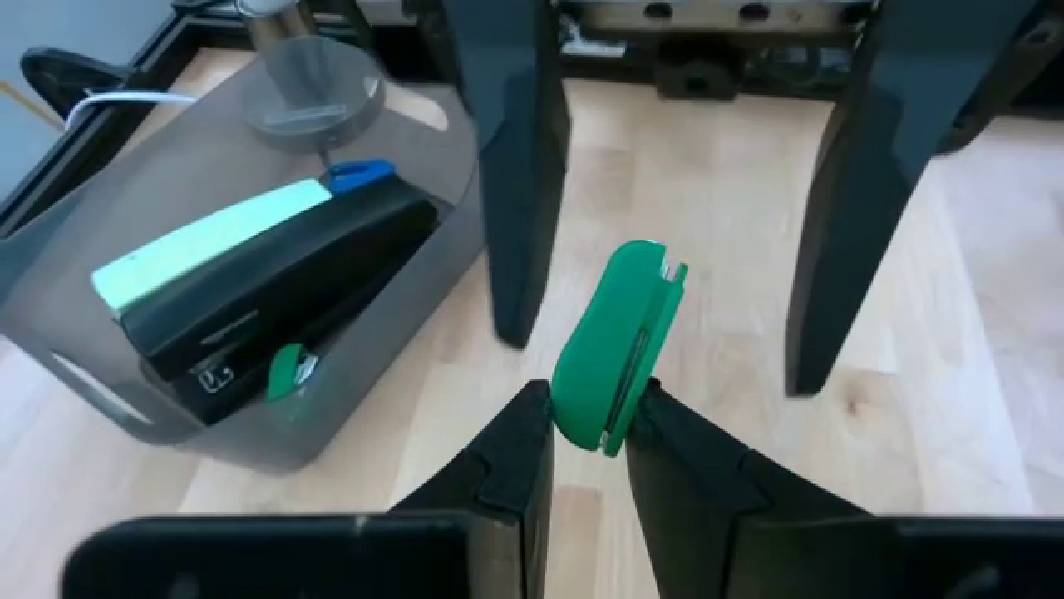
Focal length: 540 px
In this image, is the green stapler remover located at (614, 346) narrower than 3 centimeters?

yes

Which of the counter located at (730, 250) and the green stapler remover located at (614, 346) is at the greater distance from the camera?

the counter

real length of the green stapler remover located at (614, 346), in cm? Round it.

4 centimeters

